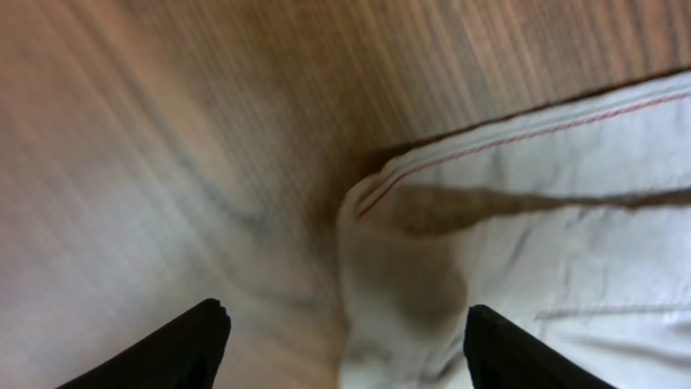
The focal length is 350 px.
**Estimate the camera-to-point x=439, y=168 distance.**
124mm

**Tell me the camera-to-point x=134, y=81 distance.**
116mm

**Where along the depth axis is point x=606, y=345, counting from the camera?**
140mm

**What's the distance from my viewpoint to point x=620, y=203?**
127mm

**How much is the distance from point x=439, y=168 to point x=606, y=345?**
102mm

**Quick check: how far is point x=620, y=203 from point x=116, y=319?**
195mm

